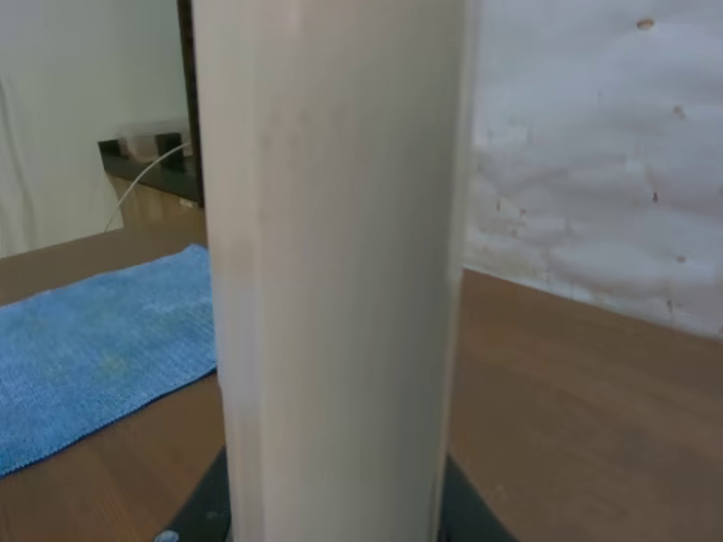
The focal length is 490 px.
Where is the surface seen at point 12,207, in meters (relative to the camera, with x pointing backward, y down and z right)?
(-1.309, -0.179, -0.972)

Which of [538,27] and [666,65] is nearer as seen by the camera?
[666,65]

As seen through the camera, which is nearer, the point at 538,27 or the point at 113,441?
the point at 113,441

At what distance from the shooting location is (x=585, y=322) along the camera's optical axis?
460mm

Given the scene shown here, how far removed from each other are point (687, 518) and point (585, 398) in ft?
0.332

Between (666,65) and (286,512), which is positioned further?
(666,65)

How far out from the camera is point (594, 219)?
47.1 centimetres

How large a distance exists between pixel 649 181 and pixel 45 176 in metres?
1.479

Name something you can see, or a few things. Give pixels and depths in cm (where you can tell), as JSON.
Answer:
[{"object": "pipette", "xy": [333, 271]}, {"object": "cloth", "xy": [77, 362], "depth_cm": 42.1}]

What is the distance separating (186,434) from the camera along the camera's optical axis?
338 mm

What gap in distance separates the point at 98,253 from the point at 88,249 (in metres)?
0.038

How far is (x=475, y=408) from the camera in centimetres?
35.5

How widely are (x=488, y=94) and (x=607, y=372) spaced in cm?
29.4

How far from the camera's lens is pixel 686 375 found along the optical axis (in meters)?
0.383

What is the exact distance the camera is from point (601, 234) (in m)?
0.469

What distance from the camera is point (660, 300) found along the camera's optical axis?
17.67 inches

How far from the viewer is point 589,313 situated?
0.474m

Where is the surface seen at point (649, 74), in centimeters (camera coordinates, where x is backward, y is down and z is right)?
(-41.3, -15.9, 23.2)
